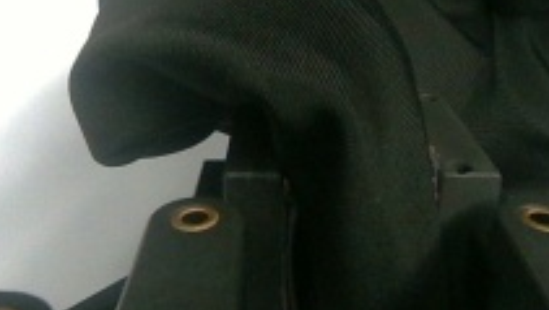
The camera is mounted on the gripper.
How far off is the surface at (55,9) from whoever took this picture? Answer: 0.260 m
Find the distance between the surface at (183,37) and the camera. Answer: 0.087 m
From the surface at (55,9), how far is the surface at (183,37)? Answer: 0.201 m
which one closer to camera, the surface at (29,209) or the surface at (342,214)? Answer: the surface at (342,214)
